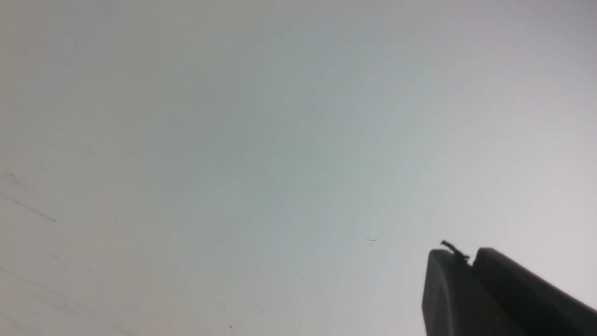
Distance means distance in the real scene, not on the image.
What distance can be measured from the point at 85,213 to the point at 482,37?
28.55 inches

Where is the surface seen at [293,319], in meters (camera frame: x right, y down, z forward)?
(-0.013, 0.251, 0.725)

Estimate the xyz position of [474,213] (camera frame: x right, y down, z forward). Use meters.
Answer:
(0.297, 0.068, 0.725)

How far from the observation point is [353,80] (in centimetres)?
70.9

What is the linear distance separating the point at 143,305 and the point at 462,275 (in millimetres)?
716

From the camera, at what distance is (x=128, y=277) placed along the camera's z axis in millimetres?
713

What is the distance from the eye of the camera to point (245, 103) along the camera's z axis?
2.309 feet

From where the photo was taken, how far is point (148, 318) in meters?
0.718

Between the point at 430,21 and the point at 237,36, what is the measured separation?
0.323 metres

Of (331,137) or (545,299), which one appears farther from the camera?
(331,137)

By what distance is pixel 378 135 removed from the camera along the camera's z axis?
28.12 inches

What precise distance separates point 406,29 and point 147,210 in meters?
0.530

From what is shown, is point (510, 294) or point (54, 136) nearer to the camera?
point (510, 294)

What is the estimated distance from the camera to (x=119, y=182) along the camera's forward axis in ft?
2.300

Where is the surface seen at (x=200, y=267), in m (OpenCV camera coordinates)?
(-0.170, 0.159, 0.716)

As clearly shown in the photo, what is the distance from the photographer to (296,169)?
713 mm

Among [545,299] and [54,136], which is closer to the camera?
[545,299]

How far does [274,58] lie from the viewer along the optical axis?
2.301ft

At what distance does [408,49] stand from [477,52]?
117 mm

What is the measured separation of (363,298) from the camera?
2.391 feet

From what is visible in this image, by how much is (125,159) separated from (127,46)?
18.3 centimetres
